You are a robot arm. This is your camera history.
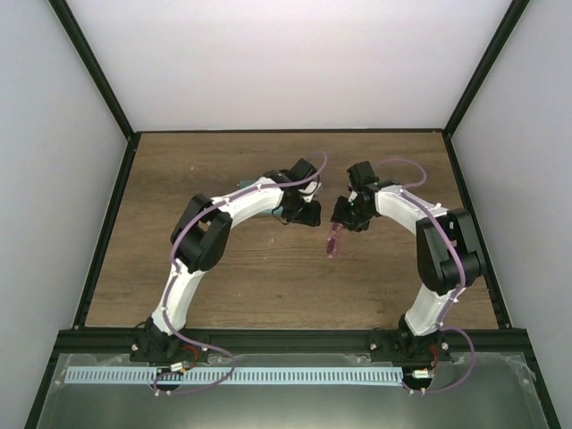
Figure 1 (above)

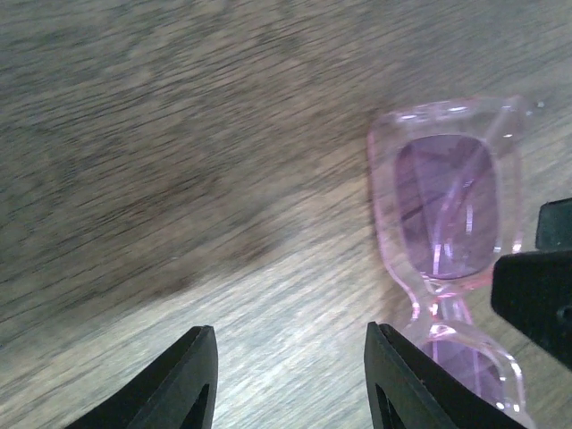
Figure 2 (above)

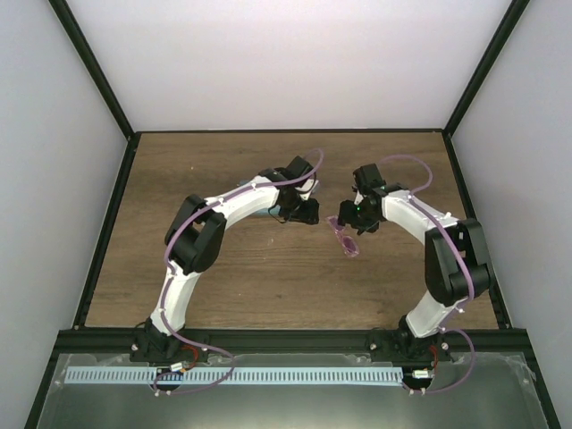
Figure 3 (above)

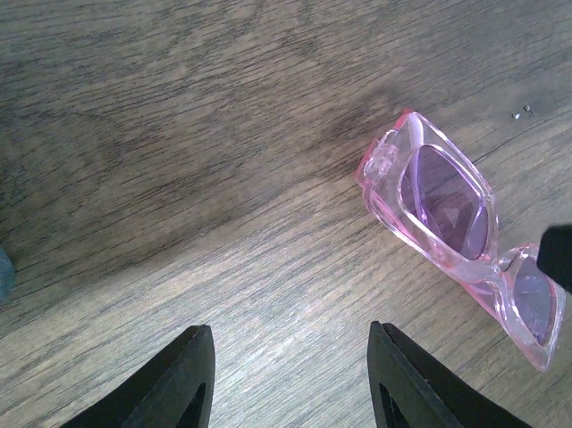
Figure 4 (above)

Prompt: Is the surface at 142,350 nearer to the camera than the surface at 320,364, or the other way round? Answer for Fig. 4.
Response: the surface at 142,350

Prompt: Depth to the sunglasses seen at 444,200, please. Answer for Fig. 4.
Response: 5.3 inches

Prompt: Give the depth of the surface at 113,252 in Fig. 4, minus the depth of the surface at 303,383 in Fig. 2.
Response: -0.9 inches

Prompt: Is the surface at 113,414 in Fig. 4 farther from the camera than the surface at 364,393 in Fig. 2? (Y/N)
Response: N

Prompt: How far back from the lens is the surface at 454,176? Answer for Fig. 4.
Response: 5.2 inches

